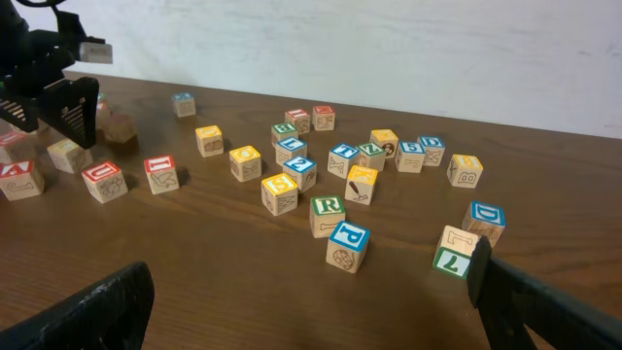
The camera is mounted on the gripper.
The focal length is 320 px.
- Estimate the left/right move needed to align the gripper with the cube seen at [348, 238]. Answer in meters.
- Right by 0.035m.
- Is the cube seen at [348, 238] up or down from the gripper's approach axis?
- Down.
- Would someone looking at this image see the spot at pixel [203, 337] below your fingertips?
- Yes.
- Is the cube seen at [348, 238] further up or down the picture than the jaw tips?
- Up.
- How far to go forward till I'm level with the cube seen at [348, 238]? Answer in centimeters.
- About 15.8cm.
